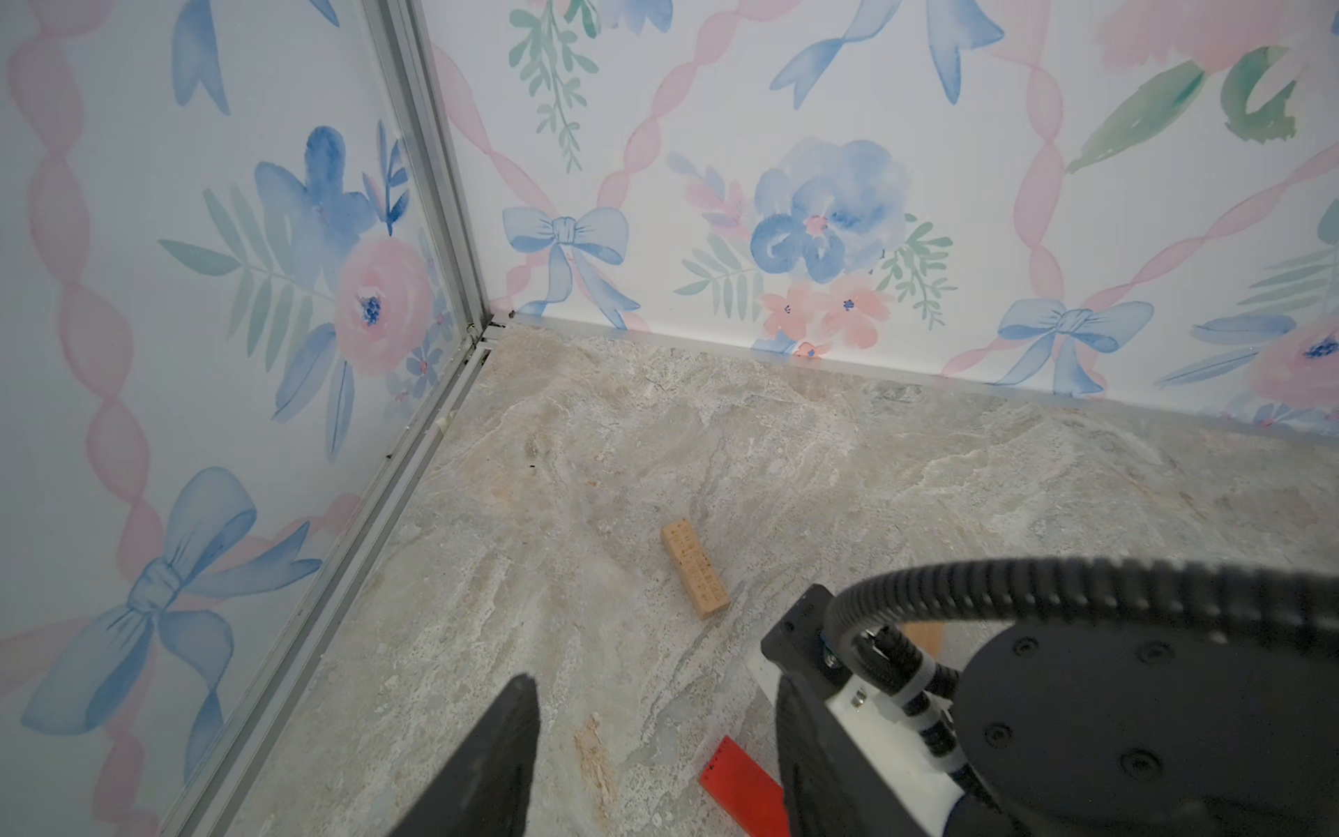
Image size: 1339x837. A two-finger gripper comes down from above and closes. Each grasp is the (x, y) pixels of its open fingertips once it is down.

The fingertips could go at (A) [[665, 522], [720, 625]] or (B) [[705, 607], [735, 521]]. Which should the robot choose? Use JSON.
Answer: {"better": "A", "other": "finger_hits_object"}

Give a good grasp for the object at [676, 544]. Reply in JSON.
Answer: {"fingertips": [[666, 582], [718, 558]]}

